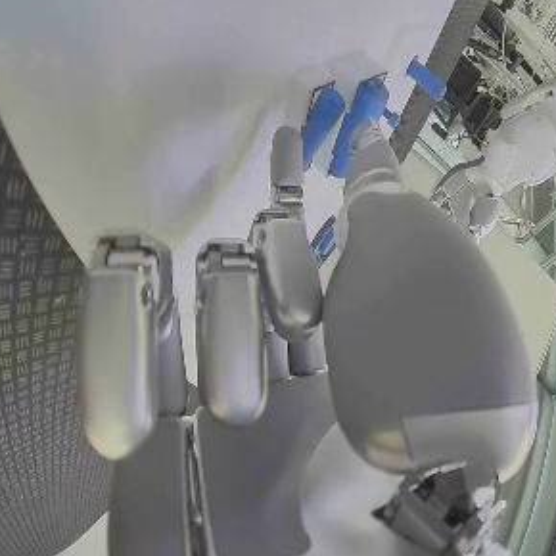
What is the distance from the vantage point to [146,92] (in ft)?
0.222

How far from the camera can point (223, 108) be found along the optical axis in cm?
9.4

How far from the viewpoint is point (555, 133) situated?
201mm

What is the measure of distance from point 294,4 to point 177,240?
10.3 cm

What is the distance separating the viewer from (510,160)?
0.851ft

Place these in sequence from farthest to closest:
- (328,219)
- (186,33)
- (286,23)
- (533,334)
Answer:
(533,334) → (328,219) → (286,23) → (186,33)

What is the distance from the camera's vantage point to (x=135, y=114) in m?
0.070

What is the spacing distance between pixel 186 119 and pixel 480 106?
1.964 meters

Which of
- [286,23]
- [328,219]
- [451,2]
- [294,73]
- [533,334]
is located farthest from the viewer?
[533,334]

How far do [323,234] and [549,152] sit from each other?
37.0 centimetres

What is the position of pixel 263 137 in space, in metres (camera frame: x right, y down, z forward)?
(-0.009, -0.058, 0.125)

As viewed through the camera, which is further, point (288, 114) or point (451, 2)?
point (451, 2)

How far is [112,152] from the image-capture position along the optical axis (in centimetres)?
7.2

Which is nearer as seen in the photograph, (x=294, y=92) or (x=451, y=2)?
(x=294, y=92)

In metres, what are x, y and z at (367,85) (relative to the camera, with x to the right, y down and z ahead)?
(0.050, -0.089, 0.124)

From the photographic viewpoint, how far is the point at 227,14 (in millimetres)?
66

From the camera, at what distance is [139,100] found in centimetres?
6.8

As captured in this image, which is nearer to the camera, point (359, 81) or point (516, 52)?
point (359, 81)

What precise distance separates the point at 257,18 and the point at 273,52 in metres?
0.017

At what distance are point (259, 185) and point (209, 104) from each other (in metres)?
0.068

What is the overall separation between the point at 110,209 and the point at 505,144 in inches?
17.87

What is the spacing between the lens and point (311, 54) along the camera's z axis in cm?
10.5

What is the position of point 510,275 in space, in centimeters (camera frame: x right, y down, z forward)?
(102.0, 3.5, 84.0)
